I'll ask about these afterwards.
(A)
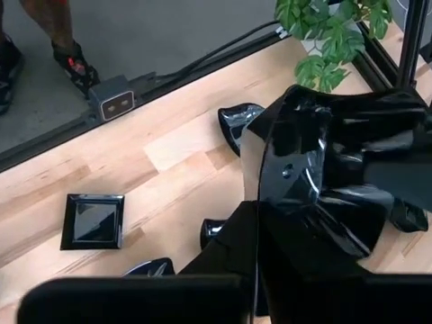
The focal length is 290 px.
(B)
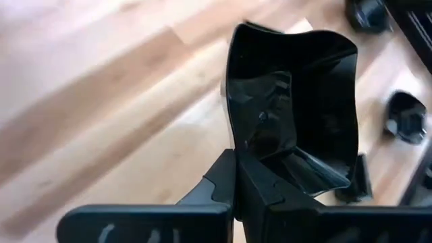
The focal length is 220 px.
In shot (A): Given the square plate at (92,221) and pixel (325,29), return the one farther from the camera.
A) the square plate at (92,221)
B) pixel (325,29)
B
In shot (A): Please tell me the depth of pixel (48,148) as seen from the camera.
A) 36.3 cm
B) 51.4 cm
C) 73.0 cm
A
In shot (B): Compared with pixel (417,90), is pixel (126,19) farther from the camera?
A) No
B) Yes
A
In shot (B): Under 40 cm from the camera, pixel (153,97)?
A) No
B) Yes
B
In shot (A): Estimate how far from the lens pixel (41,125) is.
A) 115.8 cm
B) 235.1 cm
A
